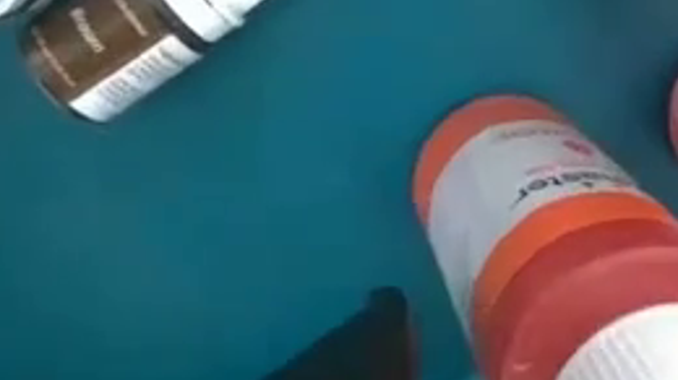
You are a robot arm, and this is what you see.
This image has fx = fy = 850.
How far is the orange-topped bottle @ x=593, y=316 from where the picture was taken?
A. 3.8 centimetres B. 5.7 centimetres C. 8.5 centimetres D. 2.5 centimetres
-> C.
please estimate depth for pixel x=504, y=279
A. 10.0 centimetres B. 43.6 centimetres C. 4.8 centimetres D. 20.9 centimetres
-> A.
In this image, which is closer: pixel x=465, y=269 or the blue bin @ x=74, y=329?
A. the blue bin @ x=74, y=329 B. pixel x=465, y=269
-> B.
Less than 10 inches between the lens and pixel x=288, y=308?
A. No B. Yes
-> B.
